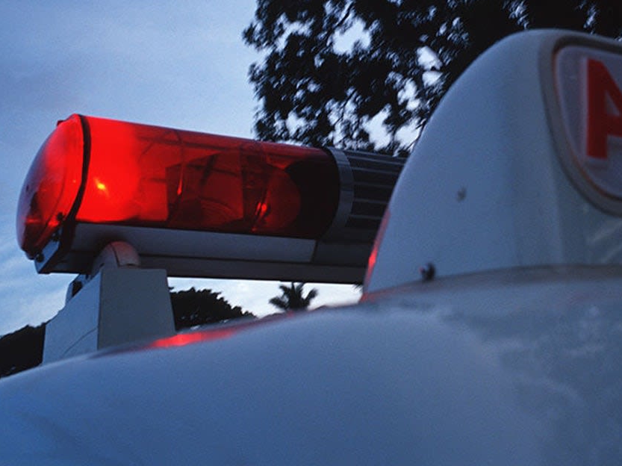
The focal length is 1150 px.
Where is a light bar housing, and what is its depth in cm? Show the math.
Pixel: (201, 204)
Opposite edges: (22, 193), (381, 213)
Apparent span = √((381 - 22)² + (213 - 193)²) = 360 px
Real span ≈ 48.0 cm
Distance from the camera = focal length · real span / apparent span = 1150 · 48.0 / 360 = 153.3 cm
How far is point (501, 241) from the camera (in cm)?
90.7
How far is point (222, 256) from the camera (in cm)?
157.4
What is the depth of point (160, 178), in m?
1.493
